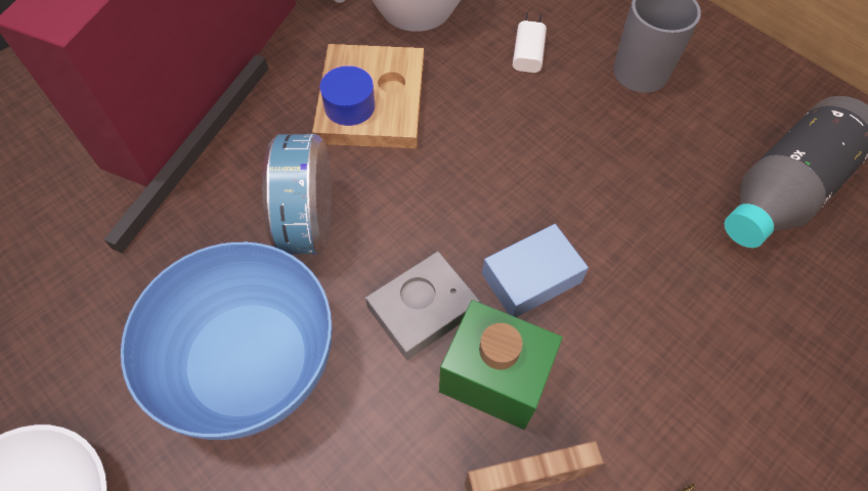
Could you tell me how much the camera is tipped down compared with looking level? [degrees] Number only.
61
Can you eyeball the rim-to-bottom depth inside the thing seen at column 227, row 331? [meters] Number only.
0.05
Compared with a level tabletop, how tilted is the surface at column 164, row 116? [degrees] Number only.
90
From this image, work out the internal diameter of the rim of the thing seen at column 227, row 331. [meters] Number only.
0.12
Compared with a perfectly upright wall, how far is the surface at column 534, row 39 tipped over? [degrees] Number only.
88
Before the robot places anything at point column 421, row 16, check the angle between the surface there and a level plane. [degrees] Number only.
67
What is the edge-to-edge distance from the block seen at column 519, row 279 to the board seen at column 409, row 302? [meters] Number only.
0.02
